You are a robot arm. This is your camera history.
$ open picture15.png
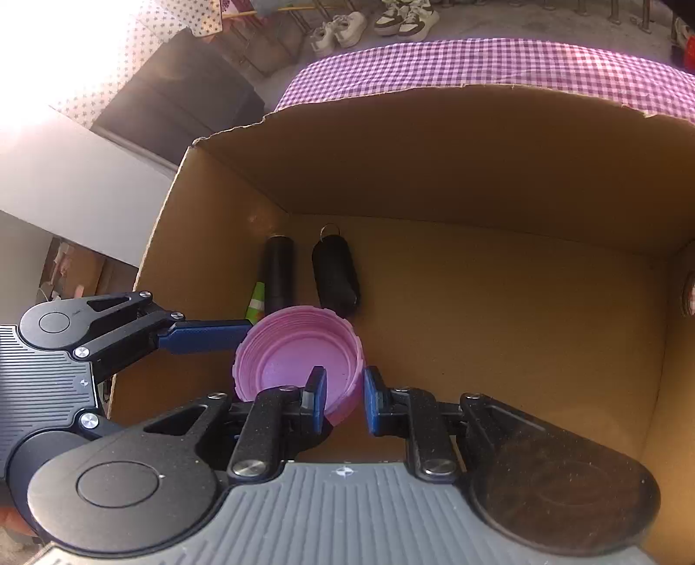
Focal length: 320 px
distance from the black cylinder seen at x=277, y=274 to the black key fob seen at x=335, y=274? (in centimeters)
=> 5.1 centimetres
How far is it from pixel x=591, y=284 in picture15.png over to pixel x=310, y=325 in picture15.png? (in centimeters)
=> 16.1 centimetres
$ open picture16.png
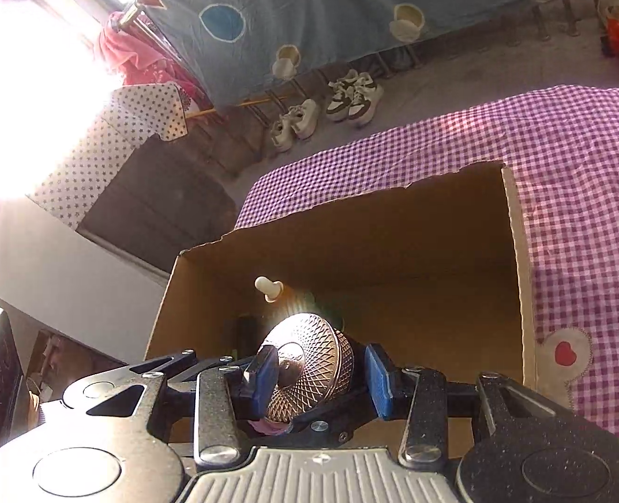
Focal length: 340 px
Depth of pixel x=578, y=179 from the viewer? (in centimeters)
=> 23.5 centimetres
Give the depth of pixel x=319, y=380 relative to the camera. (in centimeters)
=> 13.1 centimetres
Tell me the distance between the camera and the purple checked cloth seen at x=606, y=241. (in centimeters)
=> 19.8 centimetres
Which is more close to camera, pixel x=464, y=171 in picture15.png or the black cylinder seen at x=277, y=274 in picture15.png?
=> pixel x=464, y=171 in picture15.png
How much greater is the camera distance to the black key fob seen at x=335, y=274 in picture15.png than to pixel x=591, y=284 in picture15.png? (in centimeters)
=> 6.9 centimetres
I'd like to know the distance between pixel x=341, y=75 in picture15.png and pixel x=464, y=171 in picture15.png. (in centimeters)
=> 25.4 centimetres
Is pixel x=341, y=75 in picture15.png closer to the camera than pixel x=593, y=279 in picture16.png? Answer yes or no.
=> no
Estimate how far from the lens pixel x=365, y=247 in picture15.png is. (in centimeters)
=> 22.8 centimetres
